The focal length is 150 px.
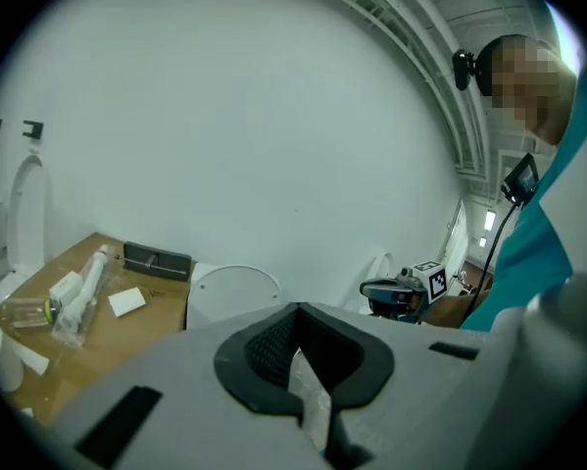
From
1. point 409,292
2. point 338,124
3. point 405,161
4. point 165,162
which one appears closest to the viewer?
point 409,292

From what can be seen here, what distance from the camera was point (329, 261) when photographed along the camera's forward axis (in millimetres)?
943

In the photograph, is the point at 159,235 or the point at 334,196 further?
the point at 334,196

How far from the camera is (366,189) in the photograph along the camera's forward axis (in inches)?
34.22

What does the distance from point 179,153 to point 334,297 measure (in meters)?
1.312

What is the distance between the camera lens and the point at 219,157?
543 mm

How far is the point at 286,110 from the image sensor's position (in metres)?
0.560

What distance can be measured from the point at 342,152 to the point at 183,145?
0.774m

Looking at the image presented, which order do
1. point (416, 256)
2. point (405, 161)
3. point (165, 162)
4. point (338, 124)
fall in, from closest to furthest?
point (165, 162) < point (338, 124) < point (405, 161) < point (416, 256)

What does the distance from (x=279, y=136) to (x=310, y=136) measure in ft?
0.511

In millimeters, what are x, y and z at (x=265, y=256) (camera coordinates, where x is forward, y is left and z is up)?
(767, 150, -114)

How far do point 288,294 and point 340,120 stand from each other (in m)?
1.082

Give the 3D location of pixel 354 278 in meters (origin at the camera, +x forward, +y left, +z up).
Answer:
(1.102, -0.481, -0.345)

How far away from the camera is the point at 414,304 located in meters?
0.234

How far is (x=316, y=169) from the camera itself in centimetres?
71.0

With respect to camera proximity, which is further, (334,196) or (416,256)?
(416,256)

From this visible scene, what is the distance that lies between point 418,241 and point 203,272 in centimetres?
199.6

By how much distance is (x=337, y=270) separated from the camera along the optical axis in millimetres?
998

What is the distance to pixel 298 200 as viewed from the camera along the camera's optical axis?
73.4 cm

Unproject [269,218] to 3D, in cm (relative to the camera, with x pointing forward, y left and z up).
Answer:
(71.3, 11.5, 8.2)

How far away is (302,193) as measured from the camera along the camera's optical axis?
28.71 inches

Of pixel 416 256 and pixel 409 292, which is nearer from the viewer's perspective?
pixel 409 292

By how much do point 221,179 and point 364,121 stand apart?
864 mm
